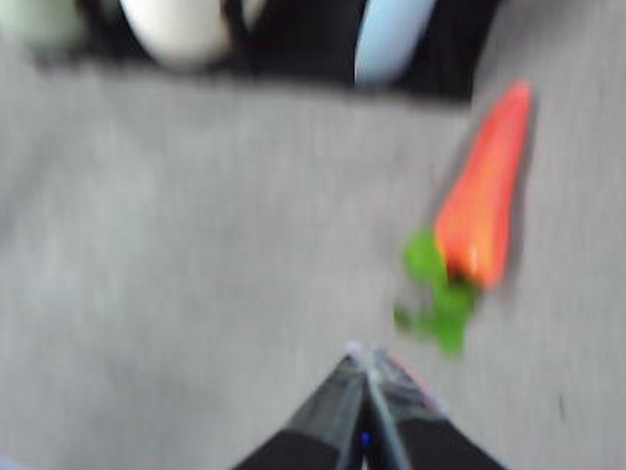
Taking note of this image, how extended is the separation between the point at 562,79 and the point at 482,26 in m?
0.067

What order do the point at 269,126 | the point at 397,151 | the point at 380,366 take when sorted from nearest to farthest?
1. the point at 380,366
2. the point at 397,151
3. the point at 269,126

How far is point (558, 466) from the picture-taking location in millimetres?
324

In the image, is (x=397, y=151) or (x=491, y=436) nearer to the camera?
(x=491, y=436)

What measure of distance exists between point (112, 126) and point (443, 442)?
51.1cm

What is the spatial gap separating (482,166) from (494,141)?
21 millimetres

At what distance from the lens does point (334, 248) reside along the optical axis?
429mm

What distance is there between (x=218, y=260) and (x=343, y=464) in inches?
14.46

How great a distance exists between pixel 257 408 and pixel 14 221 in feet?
0.878

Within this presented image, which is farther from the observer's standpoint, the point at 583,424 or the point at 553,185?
the point at 553,185

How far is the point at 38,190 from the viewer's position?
0.548 m

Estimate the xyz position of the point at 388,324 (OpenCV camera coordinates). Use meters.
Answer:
(0.044, 0.052, 0.391)

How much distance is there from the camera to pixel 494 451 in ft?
1.106

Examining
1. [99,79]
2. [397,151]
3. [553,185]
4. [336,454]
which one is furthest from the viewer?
[99,79]

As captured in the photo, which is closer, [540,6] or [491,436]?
[491,436]

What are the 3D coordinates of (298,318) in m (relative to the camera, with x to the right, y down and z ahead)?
(-0.009, 0.051, 0.413)

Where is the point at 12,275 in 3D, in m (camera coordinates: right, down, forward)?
(-0.217, 0.029, 0.510)

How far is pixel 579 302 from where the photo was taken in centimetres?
35.8

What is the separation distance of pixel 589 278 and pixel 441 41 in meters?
0.162

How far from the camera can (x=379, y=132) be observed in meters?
0.463

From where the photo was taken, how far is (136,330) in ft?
1.474

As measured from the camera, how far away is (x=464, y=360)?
14.35 inches

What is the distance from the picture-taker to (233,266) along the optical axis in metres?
0.448
